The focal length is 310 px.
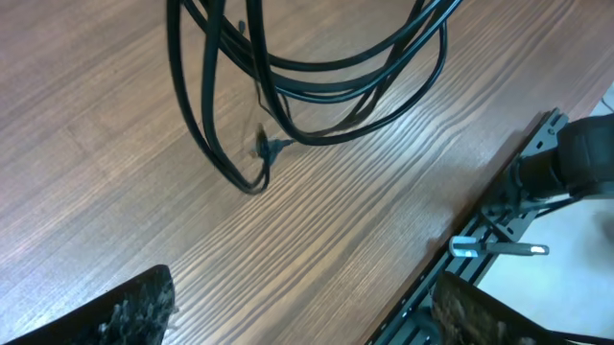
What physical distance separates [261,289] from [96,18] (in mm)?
436

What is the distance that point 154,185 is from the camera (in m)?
0.39

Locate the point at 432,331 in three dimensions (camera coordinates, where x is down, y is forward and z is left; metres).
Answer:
(0.191, 0.374, -0.151)

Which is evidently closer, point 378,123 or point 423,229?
point 423,229

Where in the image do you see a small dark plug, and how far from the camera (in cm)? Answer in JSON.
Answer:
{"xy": [264, 145], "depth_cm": 42.4}

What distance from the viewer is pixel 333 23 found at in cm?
49.3

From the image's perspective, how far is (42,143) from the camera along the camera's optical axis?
0.38 metres

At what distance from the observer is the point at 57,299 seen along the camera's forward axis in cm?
33.9

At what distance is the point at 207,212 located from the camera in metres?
0.39

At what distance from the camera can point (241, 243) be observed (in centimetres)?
38.6

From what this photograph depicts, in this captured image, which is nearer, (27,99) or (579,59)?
(27,99)

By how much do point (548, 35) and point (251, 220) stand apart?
0.62m

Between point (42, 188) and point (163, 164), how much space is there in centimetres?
13.8

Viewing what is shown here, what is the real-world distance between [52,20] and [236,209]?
365 mm

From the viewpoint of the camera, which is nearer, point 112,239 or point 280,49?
point 112,239

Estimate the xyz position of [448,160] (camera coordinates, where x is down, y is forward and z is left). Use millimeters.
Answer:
(-19, 463, -210)

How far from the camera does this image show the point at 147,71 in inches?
16.73

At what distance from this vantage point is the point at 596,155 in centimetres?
32.7
